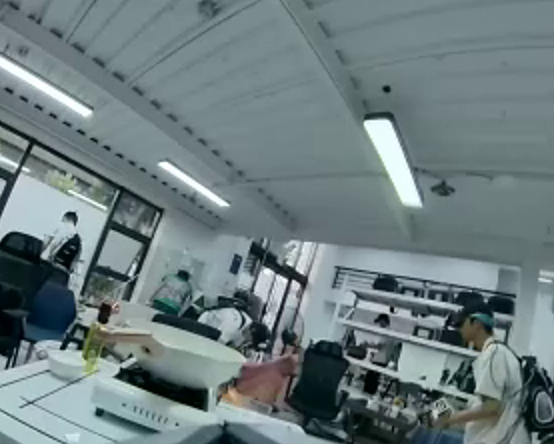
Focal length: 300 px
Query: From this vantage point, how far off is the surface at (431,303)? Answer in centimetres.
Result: 325.7 cm
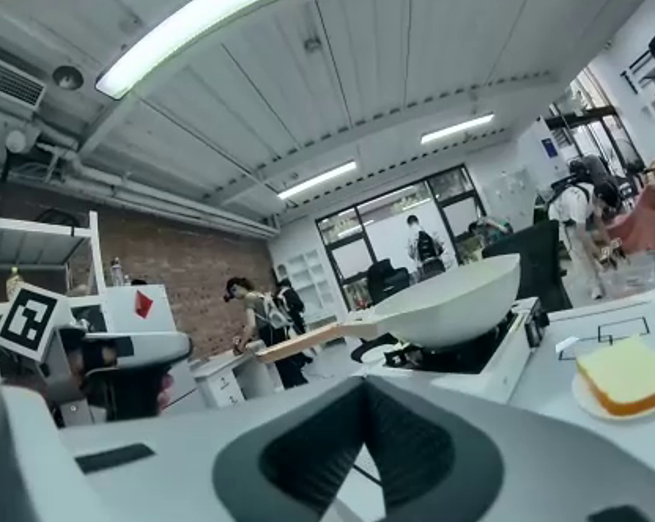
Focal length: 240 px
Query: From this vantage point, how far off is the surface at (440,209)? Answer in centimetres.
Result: 397.5 cm
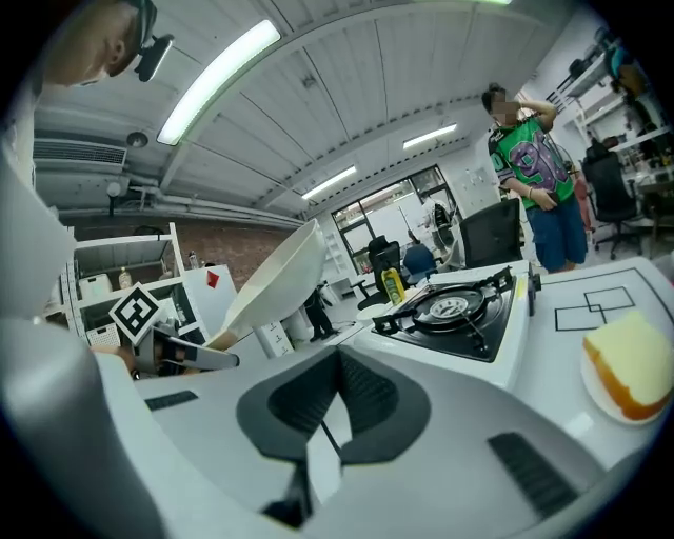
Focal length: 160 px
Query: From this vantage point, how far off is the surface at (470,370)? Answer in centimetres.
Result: 11.3 cm
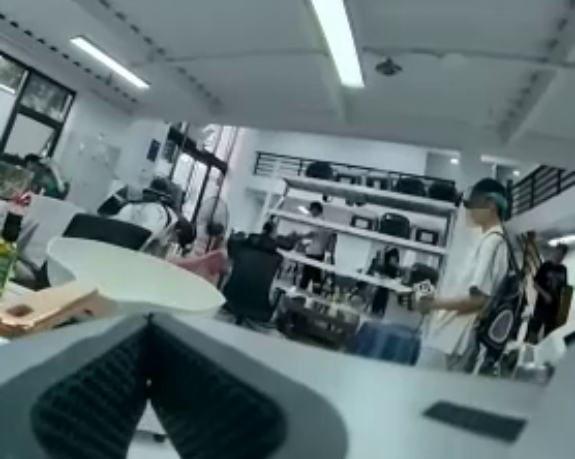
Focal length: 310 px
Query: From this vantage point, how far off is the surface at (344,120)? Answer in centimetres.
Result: 406.5 cm
